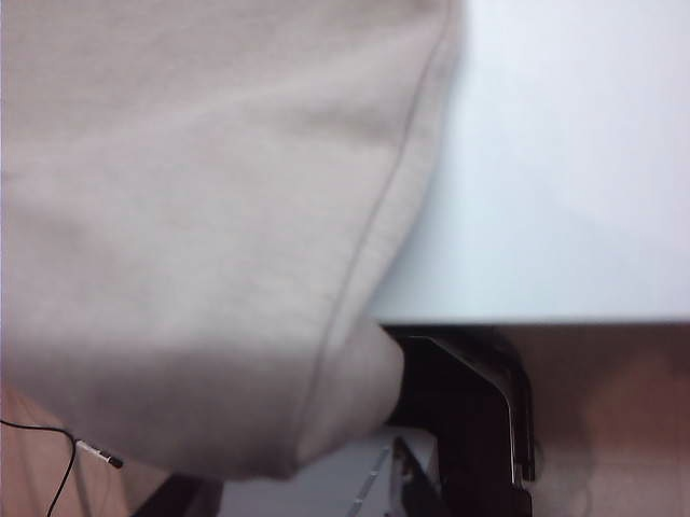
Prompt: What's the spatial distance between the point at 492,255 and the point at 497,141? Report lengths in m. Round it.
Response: Around 0.02 m.

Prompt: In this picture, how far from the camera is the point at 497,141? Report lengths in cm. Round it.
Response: It's roughly 9 cm from the lens.

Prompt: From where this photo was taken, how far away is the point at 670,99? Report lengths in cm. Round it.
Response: The point at 670,99 sits about 8 cm away.

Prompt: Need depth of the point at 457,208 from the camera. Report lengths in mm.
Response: 91 mm.

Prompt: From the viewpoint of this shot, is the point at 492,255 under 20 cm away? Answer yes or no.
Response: Yes

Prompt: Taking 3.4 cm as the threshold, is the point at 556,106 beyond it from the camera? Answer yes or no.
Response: Yes

